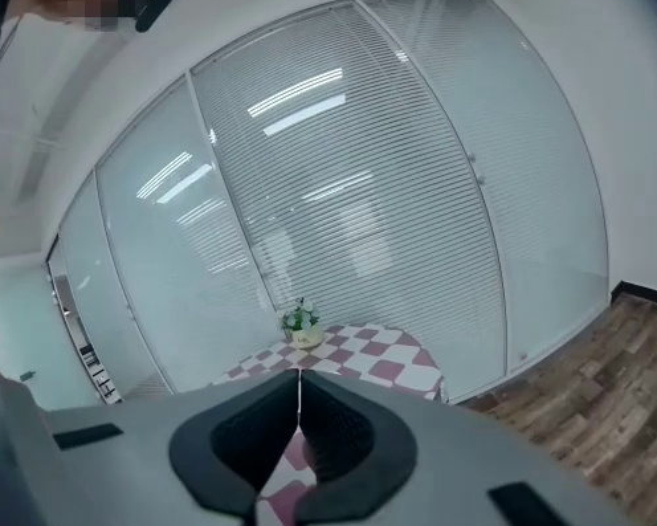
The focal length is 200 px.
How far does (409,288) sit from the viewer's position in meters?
0.850

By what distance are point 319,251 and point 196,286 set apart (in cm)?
71.5

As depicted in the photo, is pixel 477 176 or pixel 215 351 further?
pixel 215 351

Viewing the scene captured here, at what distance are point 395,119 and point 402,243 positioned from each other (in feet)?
1.788

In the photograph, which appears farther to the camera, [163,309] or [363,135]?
[163,309]

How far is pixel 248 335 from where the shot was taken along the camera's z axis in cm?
95.9

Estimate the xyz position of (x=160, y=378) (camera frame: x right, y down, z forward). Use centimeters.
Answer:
(-128.6, 89.1, 109.7)

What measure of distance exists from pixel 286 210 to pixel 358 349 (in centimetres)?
63.4

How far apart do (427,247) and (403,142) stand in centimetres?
45.9

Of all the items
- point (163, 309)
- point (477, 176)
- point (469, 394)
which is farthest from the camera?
point (163, 309)

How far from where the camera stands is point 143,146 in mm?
901

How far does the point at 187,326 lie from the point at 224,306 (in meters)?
0.340

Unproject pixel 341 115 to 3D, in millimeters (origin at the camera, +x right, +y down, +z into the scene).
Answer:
(68, -654, 795)

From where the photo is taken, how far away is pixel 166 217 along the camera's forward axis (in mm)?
935

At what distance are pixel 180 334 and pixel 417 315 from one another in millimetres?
1356

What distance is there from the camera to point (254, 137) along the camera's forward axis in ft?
2.742

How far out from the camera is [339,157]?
817mm

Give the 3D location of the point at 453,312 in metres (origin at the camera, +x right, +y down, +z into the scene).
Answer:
(0.579, 0.216, 0.842)

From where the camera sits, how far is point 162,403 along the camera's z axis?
5.2 cm

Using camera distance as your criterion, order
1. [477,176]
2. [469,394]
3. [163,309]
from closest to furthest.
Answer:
[477,176] < [469,394] < [163,309]

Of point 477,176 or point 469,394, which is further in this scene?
point 469,394

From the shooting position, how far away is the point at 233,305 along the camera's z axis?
948mm

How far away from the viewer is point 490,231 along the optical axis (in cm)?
79.0
